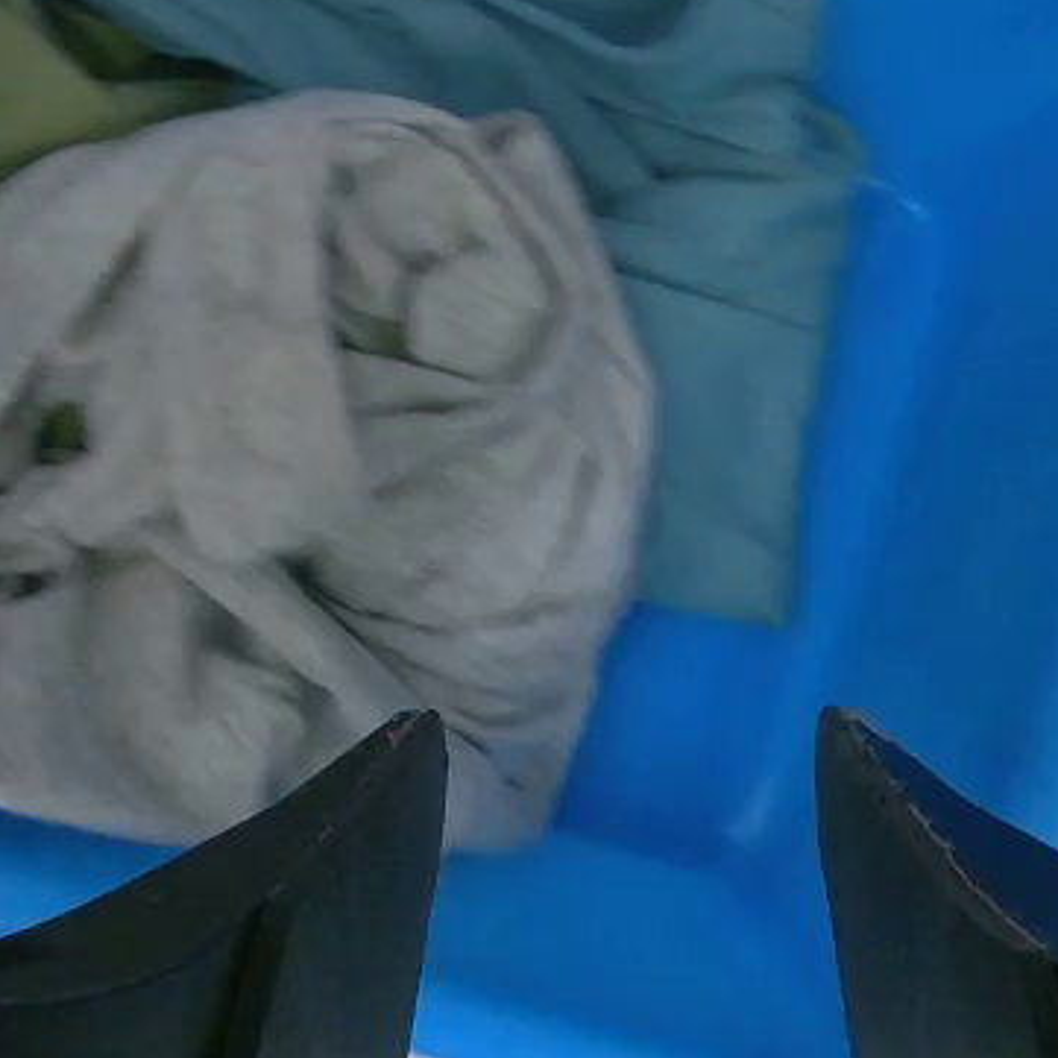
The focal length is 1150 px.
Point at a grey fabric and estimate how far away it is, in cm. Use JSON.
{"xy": [326, 317], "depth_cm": 27.7}
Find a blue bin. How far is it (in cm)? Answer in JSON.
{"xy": [1044, 63], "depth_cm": 30.6}
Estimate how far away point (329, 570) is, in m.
0.309
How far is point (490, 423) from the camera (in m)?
0.302
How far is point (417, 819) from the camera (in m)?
0.129
